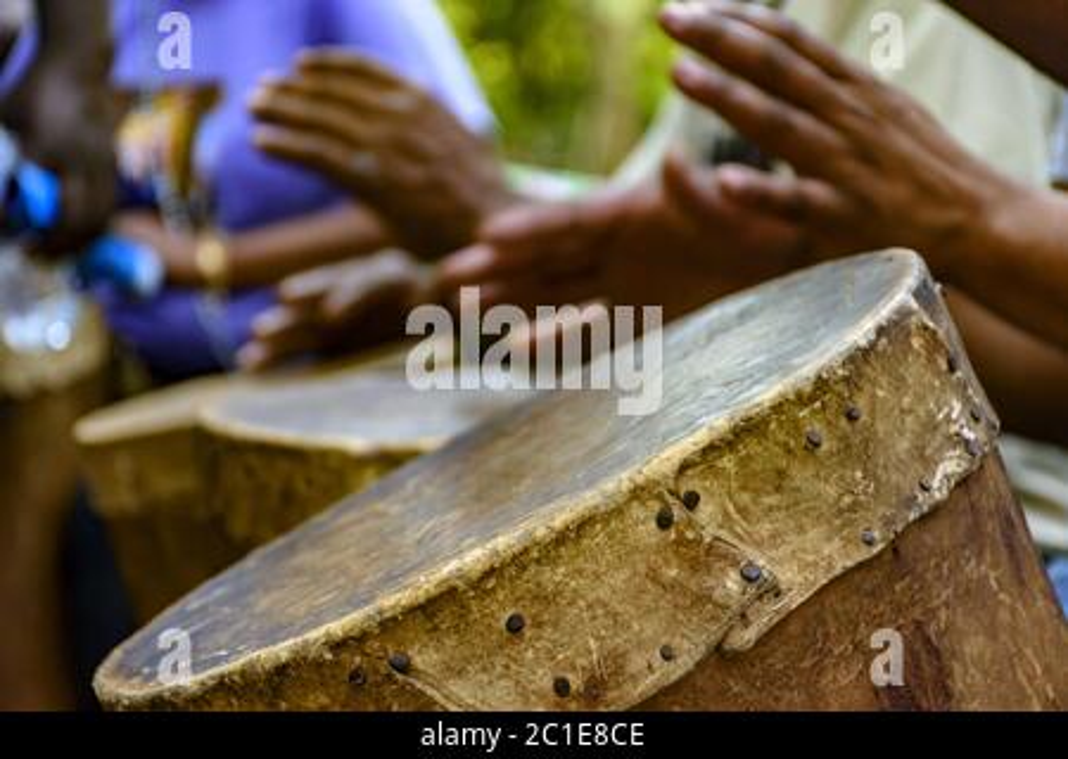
- I need the length of the drum head located at column 554, row 525. Report lengths in centimetres.
- Best guess, 29.0 cm.
